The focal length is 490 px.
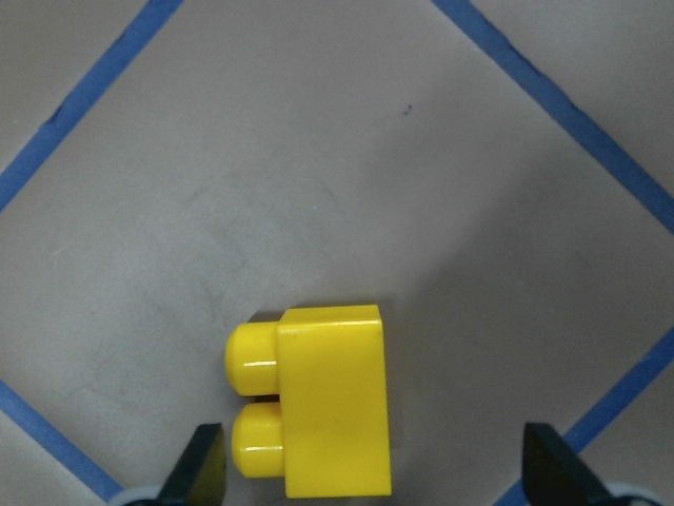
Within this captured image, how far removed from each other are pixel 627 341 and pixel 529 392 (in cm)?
4.4

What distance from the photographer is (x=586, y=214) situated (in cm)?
19.3

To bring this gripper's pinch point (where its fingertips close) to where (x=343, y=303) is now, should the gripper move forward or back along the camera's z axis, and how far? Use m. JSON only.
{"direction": "forward", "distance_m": 0.038}

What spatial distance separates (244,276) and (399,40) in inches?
4.36

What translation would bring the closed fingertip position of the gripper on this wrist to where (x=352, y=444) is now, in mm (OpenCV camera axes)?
(-8, 9, 11)

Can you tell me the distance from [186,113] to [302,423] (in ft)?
0.413

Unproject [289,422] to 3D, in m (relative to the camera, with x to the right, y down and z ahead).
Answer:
(-0.018, 0.059, 0.172)

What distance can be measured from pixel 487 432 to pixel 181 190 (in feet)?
0.520

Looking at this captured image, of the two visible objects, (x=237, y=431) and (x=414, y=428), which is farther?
(x=414, y=428)

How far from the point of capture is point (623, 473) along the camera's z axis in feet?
0.661

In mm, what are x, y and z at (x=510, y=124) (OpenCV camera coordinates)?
(66, -51, 191)

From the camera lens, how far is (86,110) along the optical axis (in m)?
0.193

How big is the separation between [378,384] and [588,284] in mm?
95

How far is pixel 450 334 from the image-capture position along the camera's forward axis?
198 millimetres

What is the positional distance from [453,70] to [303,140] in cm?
6.4

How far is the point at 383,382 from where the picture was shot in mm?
170

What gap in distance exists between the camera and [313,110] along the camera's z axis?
191mm

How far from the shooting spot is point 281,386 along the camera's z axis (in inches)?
6.72

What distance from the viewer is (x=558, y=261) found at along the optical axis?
0.194 metres

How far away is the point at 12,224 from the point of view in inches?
7.77

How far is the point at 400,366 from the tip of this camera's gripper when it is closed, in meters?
0.043

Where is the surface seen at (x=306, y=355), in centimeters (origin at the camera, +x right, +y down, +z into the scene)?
(-1.1, 3.5, 16.9)

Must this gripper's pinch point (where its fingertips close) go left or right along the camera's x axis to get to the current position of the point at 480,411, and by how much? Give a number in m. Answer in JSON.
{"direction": "right", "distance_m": 0.045}

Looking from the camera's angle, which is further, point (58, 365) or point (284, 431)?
point (58, 365)

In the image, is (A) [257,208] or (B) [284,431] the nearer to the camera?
(B) [284,431]
